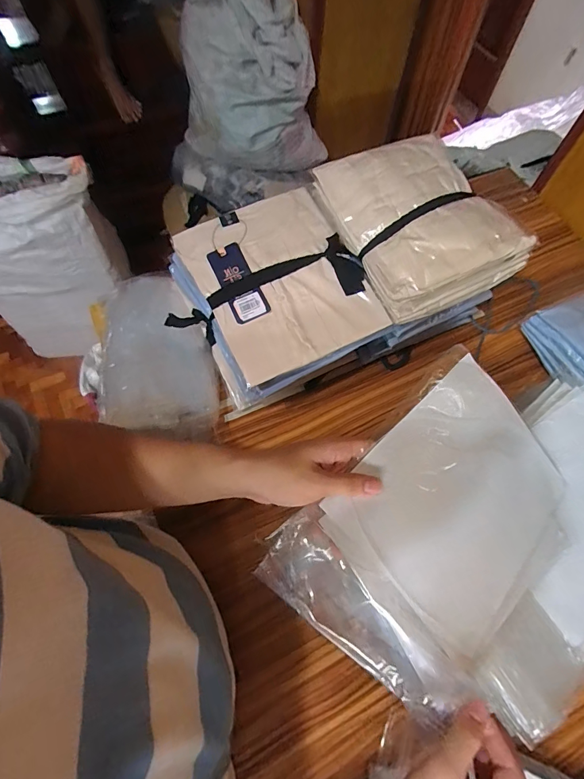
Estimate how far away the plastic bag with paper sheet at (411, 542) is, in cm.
40.9
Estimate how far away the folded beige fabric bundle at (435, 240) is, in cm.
56.3
